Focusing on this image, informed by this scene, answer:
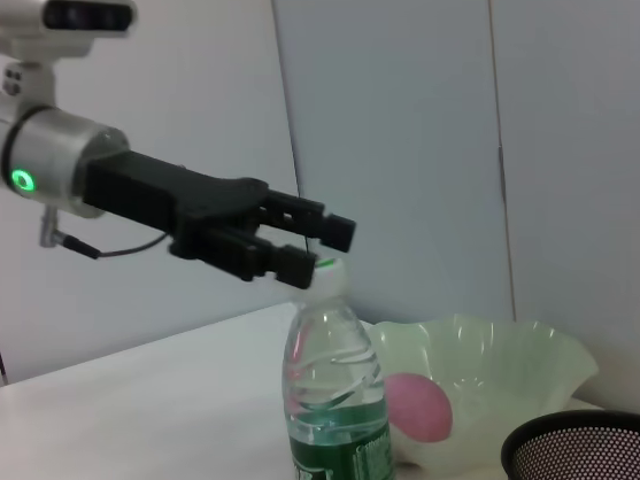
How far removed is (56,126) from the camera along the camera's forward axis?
381 millimetres

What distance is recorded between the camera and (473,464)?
0.484m

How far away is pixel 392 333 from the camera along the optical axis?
63.6cm

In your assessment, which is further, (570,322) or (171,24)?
(171,24)

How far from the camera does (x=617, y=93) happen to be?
1.592 ft

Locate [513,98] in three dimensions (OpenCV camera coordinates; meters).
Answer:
(0.157, -0.115, 0.569)

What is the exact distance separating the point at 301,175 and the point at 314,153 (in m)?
0.053

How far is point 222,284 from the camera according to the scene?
0.902m

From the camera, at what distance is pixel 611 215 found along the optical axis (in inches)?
20.23

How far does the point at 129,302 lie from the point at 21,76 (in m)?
0.500

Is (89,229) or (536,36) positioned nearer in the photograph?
(536,36)

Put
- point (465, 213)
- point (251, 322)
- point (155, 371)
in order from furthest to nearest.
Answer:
1. point (251, 322)
2. point (155, 371)
3. point (465, 213)

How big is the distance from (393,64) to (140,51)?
0.306 m

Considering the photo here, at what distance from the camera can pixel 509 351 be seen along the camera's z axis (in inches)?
23.67

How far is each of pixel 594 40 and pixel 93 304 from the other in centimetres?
61.1

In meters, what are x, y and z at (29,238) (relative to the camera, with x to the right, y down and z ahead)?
(-0.325, -0.002, 0.785)

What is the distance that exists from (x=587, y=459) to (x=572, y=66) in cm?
29.7

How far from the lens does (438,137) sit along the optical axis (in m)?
0.661

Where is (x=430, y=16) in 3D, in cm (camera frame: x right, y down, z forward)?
(9.9, -20.1, 62.9)

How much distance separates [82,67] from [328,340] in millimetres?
541

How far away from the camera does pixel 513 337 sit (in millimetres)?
603

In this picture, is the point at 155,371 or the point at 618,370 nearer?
the point at 618,370

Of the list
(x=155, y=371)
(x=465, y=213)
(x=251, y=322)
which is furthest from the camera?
(x=251, y=322)
